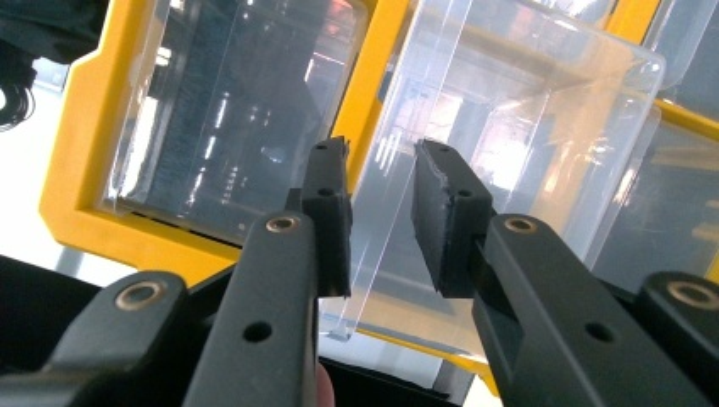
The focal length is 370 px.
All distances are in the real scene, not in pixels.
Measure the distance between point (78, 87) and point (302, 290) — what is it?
0.433 feet

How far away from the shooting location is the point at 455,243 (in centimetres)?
9.1

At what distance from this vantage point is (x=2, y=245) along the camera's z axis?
1284 mm

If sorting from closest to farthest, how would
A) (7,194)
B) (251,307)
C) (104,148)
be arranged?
(251,307) < (104,148) < (7,194)

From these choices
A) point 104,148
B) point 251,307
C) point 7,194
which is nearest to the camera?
point 251,307

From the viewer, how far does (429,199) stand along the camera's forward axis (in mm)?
102

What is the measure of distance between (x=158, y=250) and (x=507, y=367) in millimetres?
132

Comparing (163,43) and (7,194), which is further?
(7,194)

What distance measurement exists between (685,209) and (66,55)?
1.541m

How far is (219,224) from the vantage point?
160 mm

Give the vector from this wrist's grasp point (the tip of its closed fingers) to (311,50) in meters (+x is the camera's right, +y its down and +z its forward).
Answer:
(-0.025, -0.059, 0.045)

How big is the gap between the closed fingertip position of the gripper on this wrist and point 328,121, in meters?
0.060

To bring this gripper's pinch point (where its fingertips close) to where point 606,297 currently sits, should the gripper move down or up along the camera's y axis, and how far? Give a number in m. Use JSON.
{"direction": "down", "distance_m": 0.020}

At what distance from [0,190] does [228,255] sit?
1.684 m

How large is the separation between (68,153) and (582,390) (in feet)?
0.561

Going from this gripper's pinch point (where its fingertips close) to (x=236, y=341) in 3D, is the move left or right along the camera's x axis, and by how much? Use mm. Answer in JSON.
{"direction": "left", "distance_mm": 22}

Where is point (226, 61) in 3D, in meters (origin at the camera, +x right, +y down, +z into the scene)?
(-0.055, -0.059, 0.152)

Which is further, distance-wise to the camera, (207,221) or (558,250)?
(207,221)

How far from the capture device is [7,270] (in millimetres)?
912

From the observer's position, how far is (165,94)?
0.149m

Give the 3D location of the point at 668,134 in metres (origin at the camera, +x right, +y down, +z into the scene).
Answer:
(0.136, -0.030, 0.160)

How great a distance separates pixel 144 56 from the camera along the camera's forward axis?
0.458 feet

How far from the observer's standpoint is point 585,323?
0.055 metres

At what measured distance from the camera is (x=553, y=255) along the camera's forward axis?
0.233ft

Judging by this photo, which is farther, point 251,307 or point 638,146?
point 638,146

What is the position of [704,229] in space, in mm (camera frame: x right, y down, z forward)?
(161, 12, 170)
